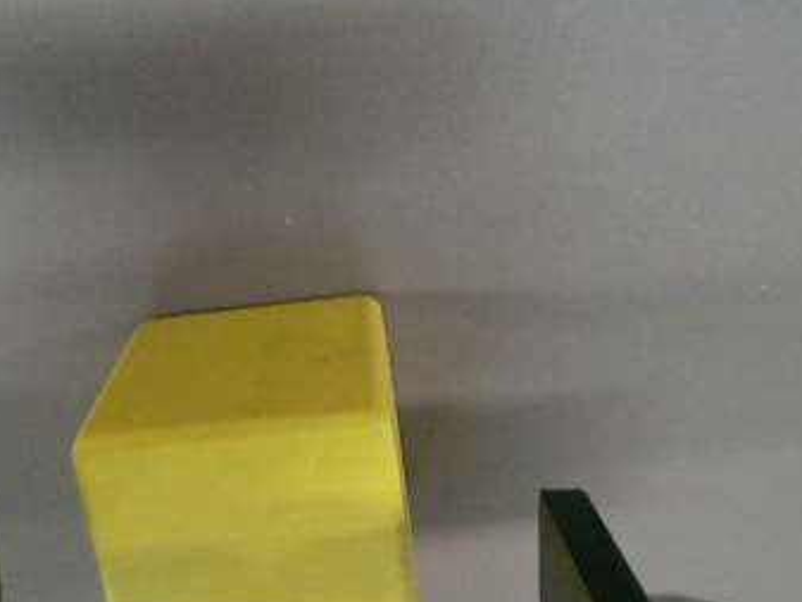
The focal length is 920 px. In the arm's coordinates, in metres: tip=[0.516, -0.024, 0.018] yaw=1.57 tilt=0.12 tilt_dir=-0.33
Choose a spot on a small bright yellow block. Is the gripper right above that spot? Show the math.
Small bright yellow block: pixel (236, 446)
Where the gripper would land: (268, 510)
Gap right in the image ≈ -0.002 m
Gap up in the image ≈ 0.023 m
Image right, in the arm's axes = (cos(yaw), sin(yaw)) = (cos(1.57), sin(1.57)) = (0.001, 1.000)
Image up, in the arm's axes = (-sin(yaw), cos(yaw)) = (-1.000, 0.001)
Move = gap right × image right + gap up × image up = -0.002 × (0.001, 1.000) + 0.023 × (-1.000, 0.001) = (-0.023, -0.002) m
Target = tip + move = (0.516, -0.024) + (-0.023, -0.002) = (0.493, -0.026) m
Distance to move = √((-0.023)² + (-0.002)²) = 0.023 m
Lined up (within 0.02 m)? 0.023 ≥ 0.02, so no
